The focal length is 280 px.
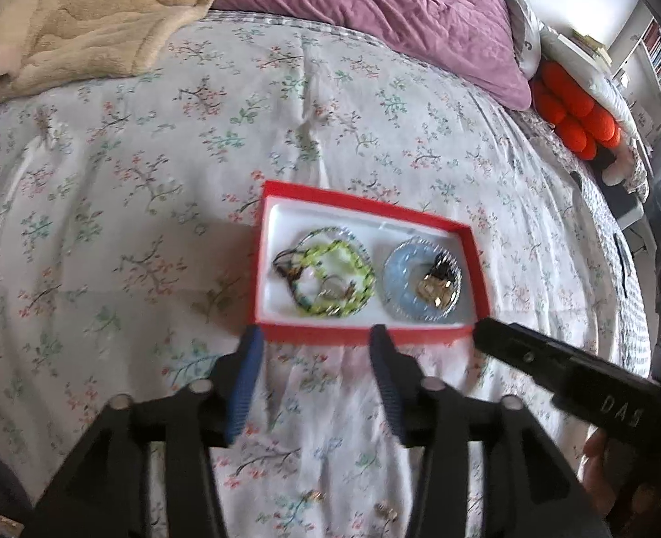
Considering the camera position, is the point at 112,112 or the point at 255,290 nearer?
the point at 255,290

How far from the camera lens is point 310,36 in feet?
0.986

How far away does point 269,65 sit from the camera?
25.8 cm

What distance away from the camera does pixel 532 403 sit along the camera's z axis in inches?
9.26

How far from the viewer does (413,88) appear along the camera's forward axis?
32.6 cm

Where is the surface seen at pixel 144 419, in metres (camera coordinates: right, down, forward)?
(-0.052, 0.044, 0.059)

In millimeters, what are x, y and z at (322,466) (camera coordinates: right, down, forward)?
(-4, 139, 163)

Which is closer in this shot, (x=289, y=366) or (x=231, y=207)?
(x=289, y=366)

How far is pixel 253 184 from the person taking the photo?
223 millimetres

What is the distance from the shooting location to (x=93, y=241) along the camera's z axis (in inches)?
6.39

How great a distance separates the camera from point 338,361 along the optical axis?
0.197m

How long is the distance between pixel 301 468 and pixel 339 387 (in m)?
0.066

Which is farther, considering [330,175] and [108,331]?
[330,175]

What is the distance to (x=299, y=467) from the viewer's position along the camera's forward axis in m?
0.156

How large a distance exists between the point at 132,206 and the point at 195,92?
0.148 metres

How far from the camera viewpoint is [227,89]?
239 millimetres

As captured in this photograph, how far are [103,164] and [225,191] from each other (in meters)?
0.137

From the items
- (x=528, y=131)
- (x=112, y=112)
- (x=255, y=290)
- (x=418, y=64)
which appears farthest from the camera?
(x=528, y=131)

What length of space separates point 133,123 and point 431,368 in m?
0.379

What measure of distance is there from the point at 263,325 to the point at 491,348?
0.391 feet

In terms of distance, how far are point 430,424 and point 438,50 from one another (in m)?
0.645

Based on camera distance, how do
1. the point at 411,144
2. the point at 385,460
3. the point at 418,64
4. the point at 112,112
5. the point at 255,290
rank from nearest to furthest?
the point at 255,290, the point at 385,460, the point at 112,112, the point at 411,144, the point at 418,64

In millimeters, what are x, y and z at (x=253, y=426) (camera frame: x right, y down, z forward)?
(-49, 103, 157)
